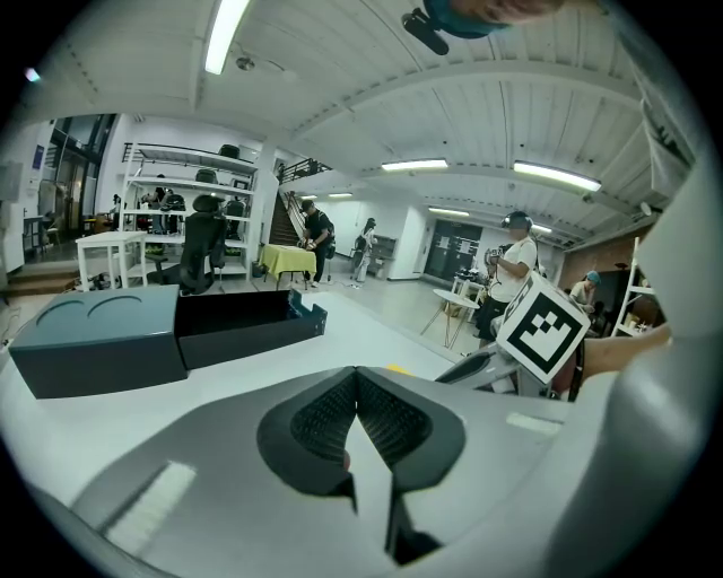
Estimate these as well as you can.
Input: Relative to the camera, is pixel (381, 180) farther off than pixel (447, 239)?
Output: nope
Input: Pixel (468, 210) and pixel (406, 279): which one is nearer to the camera?
Output: pixel (468, 210)
Input: Which of these two is further from the camera: pixel (395, 309), pixel (313, 331)?
Output: pixel (395, 309)
Input: How far does pixel (241, 169) lie from the point of view of this shot (m)?
Output: 2.17 m
Input: What is the true 3D distance from pixel (241, 169) to pixel (468, 210) (m)?
Output: 5.57 m
